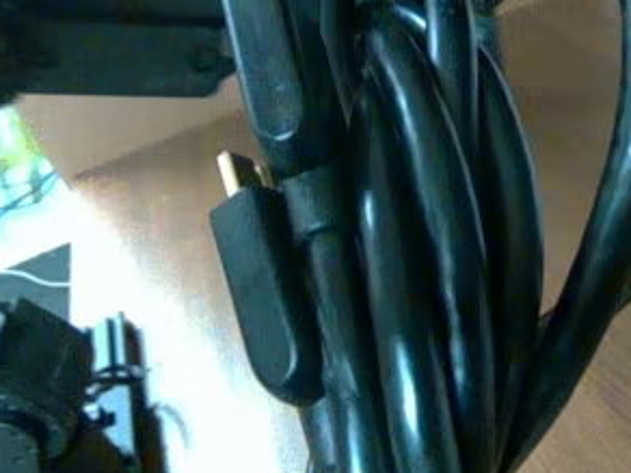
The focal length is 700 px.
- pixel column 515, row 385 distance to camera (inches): 3
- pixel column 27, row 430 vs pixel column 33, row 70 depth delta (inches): 9
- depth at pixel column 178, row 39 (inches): 8
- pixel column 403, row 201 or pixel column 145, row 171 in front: pixel column 403, row 201
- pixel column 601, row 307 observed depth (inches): 3
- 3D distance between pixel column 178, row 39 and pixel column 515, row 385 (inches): 6
